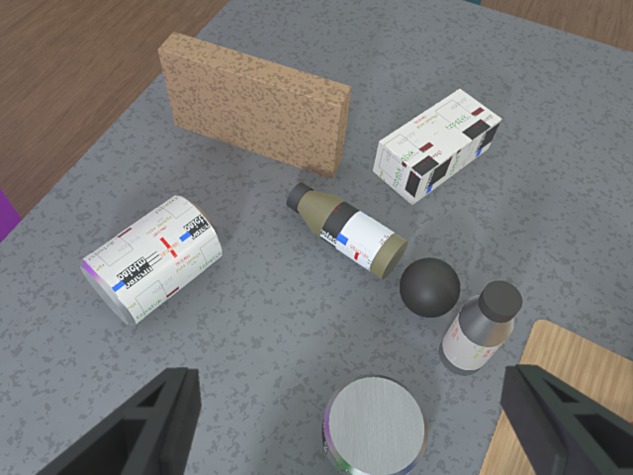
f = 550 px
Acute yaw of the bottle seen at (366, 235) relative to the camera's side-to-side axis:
38°
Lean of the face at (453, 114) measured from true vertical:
90°
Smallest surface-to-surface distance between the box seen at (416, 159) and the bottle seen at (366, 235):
6.3 centimeters
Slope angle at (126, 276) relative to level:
28°
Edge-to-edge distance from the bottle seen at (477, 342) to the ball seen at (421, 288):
1.3 centimeters
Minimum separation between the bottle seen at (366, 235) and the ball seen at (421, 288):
1.5 centimeters
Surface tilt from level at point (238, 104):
90°
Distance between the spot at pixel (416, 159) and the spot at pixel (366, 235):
10.9 centimeters
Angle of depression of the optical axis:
57°
